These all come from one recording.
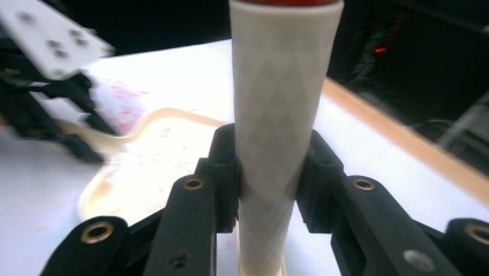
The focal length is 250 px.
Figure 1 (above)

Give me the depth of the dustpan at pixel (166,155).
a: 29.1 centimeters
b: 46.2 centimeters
a: 29.1 centimeters
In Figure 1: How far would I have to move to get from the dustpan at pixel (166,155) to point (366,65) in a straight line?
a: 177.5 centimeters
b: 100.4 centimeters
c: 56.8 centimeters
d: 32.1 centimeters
a: 177.5 centimeters
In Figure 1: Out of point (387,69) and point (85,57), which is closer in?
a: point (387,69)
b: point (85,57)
b: point (85,57)
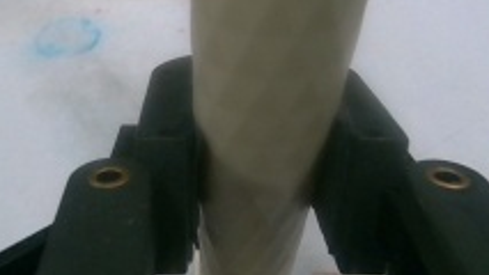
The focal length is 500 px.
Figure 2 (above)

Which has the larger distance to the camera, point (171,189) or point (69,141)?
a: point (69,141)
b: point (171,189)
a: point (69,141)
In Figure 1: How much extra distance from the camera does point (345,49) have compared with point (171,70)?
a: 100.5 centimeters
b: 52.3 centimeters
a: 100.5 centimeters
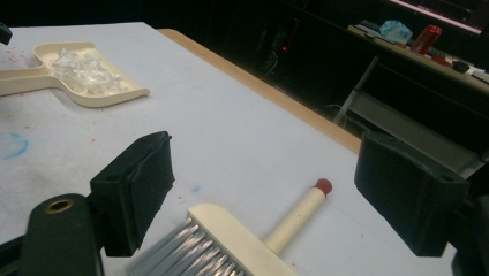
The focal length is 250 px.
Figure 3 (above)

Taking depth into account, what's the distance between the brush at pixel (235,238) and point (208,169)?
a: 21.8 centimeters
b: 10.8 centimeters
b: 10.8 centimeters
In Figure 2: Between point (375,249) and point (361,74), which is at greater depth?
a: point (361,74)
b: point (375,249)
a: point (361,74)
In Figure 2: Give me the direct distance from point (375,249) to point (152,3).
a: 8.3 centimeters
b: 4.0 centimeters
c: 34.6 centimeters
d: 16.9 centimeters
c: 34.6 centimeters
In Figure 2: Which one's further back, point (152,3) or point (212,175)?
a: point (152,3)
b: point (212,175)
a: point (152,3)
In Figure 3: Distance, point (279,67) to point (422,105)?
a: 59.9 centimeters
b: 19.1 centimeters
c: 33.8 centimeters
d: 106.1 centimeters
d: 106.1 centimeters
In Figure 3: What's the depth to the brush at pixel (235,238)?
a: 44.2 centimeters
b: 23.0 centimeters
b: 23.0 centimeters
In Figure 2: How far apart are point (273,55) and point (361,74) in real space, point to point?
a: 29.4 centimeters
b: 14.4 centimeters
a: 29.4 centimeters
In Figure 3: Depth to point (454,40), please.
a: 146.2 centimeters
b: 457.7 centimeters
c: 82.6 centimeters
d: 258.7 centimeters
a: 146.2 centimeters
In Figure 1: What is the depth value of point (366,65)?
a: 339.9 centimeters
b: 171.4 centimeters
b: 171.4 centimeters
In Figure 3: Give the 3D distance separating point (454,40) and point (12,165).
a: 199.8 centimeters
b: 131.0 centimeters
a: 199.8 centimeters
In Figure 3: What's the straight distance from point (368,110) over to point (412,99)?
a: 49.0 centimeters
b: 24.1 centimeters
b: 24.1 centimeters
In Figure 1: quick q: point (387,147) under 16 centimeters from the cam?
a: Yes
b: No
b: No
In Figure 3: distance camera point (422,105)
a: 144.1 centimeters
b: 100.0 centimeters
a: 144.1 centimeters
